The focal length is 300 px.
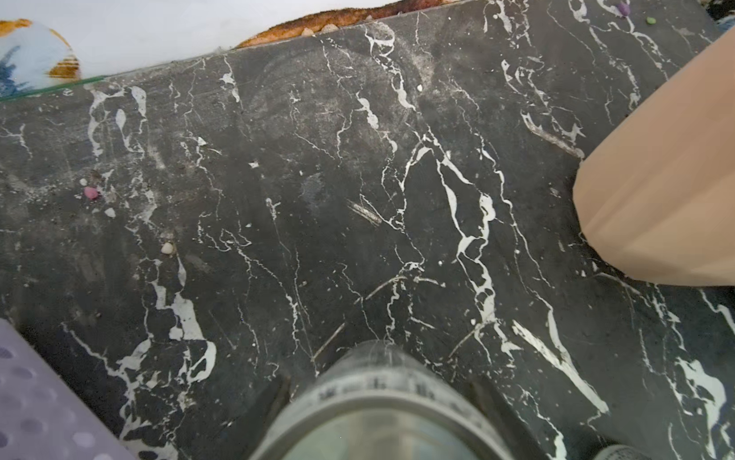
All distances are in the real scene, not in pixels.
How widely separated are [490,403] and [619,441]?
17.8 centimetres

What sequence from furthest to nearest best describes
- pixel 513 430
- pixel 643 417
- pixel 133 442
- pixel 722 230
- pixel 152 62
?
pixel 152 62, pixel 643 417, pixel 133 442, pixel 722 230, pixel 513 430

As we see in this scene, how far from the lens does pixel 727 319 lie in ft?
0.72

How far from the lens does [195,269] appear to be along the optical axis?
200mm

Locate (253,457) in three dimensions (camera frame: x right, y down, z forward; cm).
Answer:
(-2.3, 4.3, 6.3)

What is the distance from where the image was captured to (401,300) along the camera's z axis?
8.05 inches

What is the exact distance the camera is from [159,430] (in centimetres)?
17.6

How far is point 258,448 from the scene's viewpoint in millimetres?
67

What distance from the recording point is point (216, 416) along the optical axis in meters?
0.18

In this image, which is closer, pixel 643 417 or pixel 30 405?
pixel 30 405

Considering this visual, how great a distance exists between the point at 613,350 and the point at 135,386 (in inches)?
12.19

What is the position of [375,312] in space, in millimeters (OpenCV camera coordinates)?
(6, 51, 201)

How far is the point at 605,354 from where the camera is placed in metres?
0.21

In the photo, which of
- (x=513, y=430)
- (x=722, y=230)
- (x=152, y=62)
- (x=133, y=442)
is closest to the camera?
(x=513, y=430)

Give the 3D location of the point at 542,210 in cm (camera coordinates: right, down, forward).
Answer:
(14.0, -1.5, 23.0)

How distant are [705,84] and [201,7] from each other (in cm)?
31.8

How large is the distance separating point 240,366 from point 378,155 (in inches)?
6.38

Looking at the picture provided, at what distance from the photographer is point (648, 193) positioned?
16.4cm

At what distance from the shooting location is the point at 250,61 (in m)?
0.24

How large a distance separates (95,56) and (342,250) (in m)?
0.24

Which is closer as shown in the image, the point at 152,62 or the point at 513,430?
the point at 513,430

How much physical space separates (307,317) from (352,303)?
3.0 centimetres

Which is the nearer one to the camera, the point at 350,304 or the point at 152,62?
the point at 350,304
